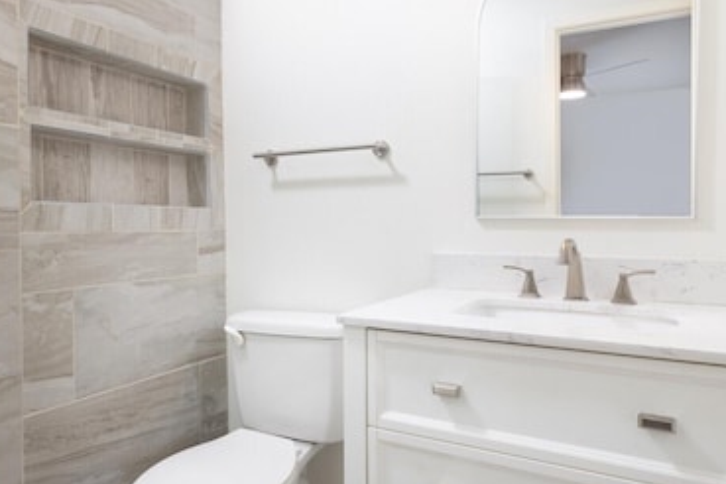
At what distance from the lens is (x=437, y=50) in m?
1.66

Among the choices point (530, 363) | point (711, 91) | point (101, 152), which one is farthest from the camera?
point (101, 152)

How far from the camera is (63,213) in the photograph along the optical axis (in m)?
1.45

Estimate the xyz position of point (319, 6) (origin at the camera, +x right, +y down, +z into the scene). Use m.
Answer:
(-0.15, -0.81, 1.82)

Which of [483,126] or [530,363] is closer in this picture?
[530,363]

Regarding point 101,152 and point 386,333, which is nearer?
point 386,333

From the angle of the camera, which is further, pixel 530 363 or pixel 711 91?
pixel 711 91

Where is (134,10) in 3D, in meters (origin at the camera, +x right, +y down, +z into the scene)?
(-0.74, -0.74, 1.65)

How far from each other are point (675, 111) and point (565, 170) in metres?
0.29

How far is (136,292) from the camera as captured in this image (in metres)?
1.67

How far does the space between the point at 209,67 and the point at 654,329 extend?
1637 millimetres

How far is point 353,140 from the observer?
179 centimetres

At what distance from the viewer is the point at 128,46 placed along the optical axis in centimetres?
163

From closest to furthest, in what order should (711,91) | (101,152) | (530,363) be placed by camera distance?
(530,363) → (711,91) → (101,152)

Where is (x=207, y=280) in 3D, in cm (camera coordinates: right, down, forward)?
(-58, 14, 194)

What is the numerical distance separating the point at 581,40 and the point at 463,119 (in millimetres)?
370

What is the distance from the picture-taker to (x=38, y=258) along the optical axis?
139 cm

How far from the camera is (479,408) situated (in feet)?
3.69

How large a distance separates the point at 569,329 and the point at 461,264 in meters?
0.55

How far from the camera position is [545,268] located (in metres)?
1.54

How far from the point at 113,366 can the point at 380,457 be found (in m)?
0.88

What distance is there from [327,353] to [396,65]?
0.92 meters

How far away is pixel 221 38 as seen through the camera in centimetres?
199
